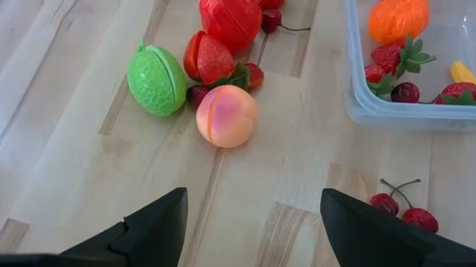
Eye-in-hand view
Quick check: width of the peach?
=> It's about 2 inches across.
Quick check: width of the toy strawberry near (208, 61)?
=> It's about 2 inches across.
Check whether the width of the green fruit is under 4 inches.
=> Yes.
Depth estimate for the toy strawberry near (208, 61), please.
=> 10 inches or so.
So how far away from us is the little red strawberry near (257, 73) in this picture?
=> The depth is 10 inches.
Checking: how far is the green fruit near (157, 79) from the peach near (227, 111)?
=> About 3 inches apart.
